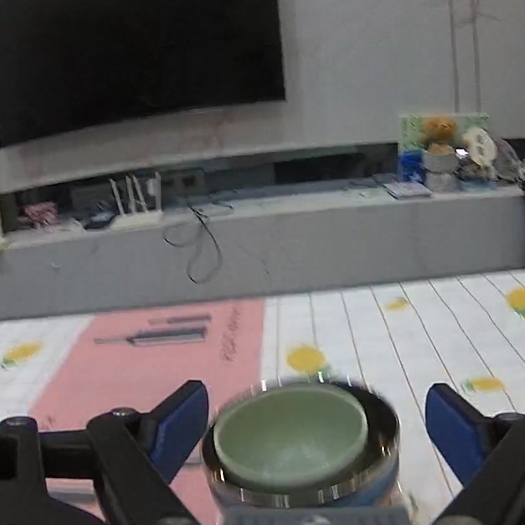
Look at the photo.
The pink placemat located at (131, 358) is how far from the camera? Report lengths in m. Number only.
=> 0.626
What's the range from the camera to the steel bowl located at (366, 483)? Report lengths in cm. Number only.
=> 25.6
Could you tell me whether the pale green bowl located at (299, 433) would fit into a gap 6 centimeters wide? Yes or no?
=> no
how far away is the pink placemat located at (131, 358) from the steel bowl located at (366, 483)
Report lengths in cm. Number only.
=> 46.7
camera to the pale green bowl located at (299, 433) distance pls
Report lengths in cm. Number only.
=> 31.2
